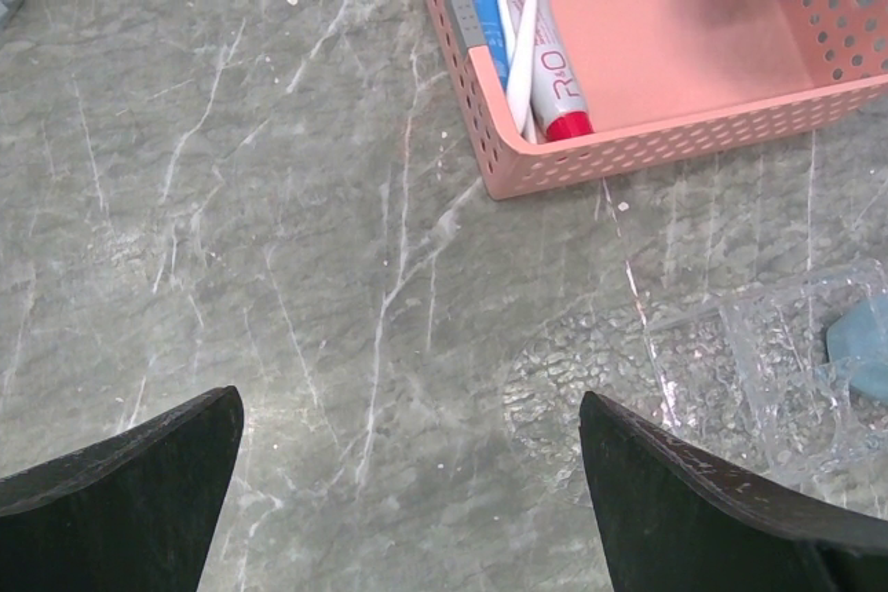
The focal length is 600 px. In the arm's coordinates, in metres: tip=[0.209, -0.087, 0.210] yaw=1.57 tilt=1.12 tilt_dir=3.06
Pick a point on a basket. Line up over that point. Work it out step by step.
Basket: at (763, 68)
Spot straight below the gripper: (362, 439)
Error right in the picture ≈ 0.281 m
Error up in the picture ≈ 0.273 m
Picture right, in the arm's axes = (cos(yaw), sin(yaw)) = (cos(1.57), sin(1.57)) = (0.001, 1.000)
Picture up, in the arm's axes = (-sin(yaw), cos(yaw)) = (-1.000, 0.001)
Move = error right × picture right + error up × picture up = 0.281 × (0.001, 1.000) + 0.273 × (-1.000, 0.001) = (-0.273, 0.281) m
Goal = tip + move = (0.209, -0.087) + (-0.273, 0.281) = (-0.064, 0.194) m
Distance to move = √((-0.273)² + 0.281²) = 0.392 m
Lined up before the move (within 0.02 m)? 0.392 ≥ 0.02, so no
